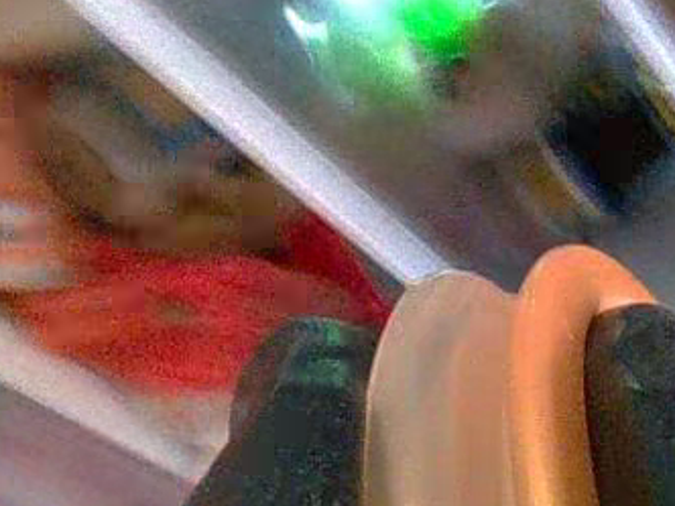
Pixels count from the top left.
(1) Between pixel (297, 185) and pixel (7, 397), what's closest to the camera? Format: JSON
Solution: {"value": "pixel (297, 185)"}
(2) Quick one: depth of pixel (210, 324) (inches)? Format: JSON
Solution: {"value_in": 18.9}
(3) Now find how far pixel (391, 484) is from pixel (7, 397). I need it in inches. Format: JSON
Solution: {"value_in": 18.0}
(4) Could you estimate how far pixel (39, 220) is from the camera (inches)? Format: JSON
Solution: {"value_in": 18.2}
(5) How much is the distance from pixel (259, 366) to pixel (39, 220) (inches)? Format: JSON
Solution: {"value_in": 15.9}
